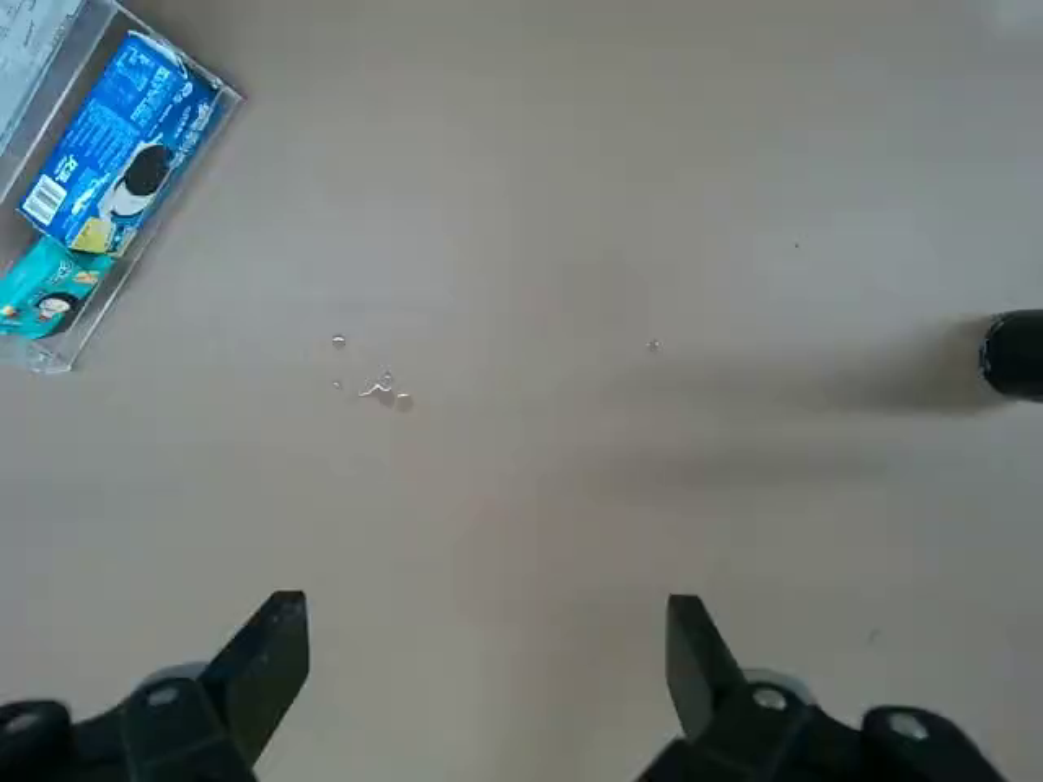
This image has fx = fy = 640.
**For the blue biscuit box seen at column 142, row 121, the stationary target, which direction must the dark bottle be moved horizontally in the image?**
left

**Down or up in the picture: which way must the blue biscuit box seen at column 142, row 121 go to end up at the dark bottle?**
down

